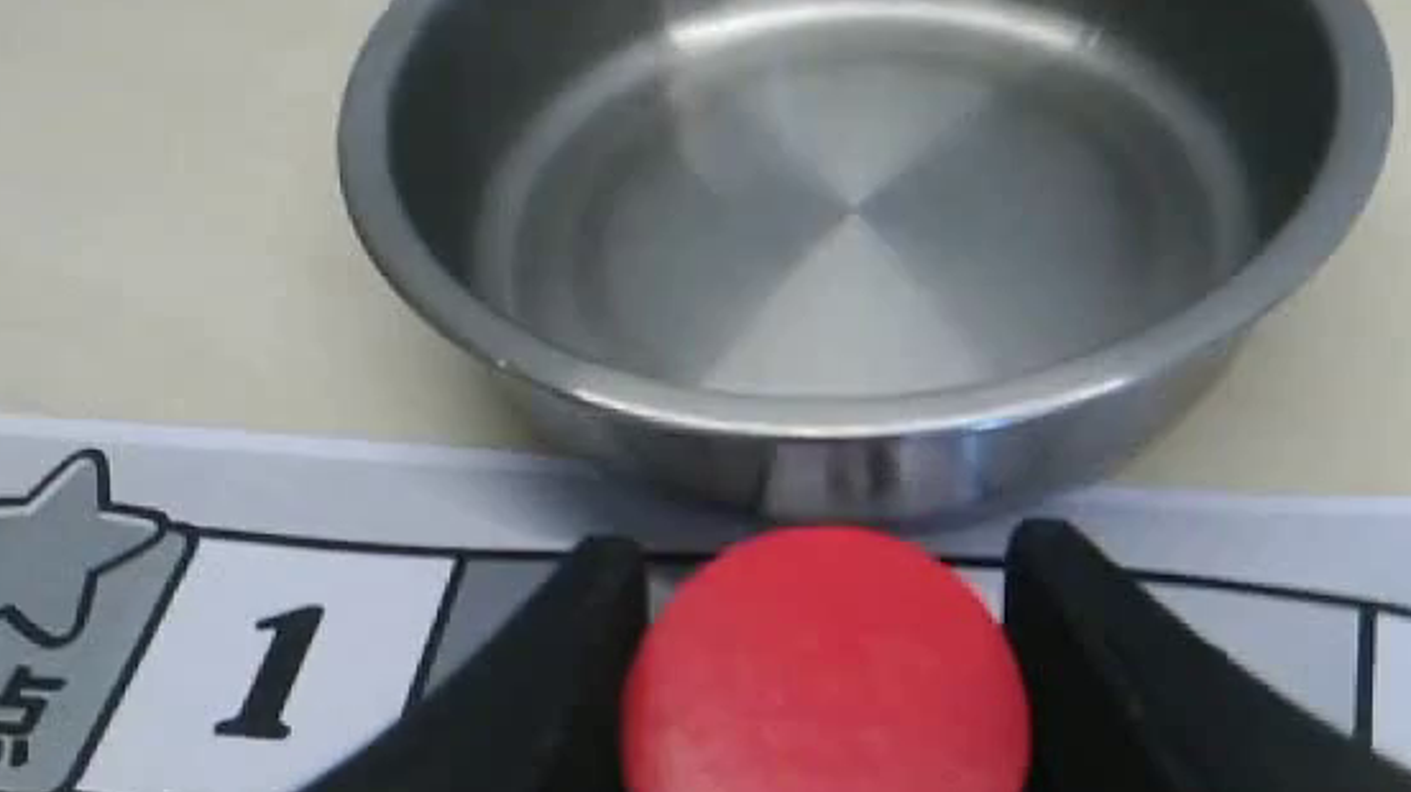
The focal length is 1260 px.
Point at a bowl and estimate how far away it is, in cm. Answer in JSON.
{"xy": [855, 149], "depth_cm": 27.2}
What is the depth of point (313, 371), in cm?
24.0
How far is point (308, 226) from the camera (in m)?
0.269
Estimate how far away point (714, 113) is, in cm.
28.2
